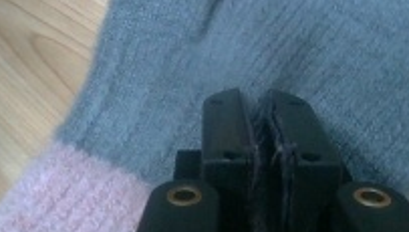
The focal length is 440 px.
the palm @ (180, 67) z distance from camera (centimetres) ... 11.8
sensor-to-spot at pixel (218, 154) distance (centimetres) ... 7.8
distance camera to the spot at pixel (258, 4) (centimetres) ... 12.3
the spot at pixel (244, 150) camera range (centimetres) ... 7.9
